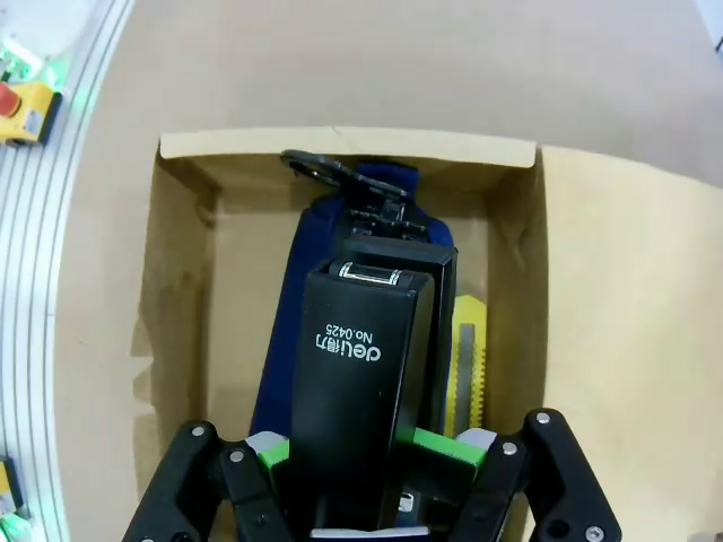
From the viewpoint of this photo, the black stapler at (x=356, y=374) is one hundred millimetres away.
Relative to the camera, the box at (x=179, y=340) sits at a depth of two hundred eight millimetres.
The distance between the lens and pixel (x=19, y=208) is three hundred ninety-six millimetres.
Pixel (x=443, y=446) appears at a camera distance of one hundred fifteen millimetres.
Measured from the camera, pixel (x=480, y=110) is two hundred sixty-one millimetres away.
Weighing pixel (x=616, y=251) against pixel (x=252, y=175) for camera distance, the nearer is pixel (x=616, y=251).
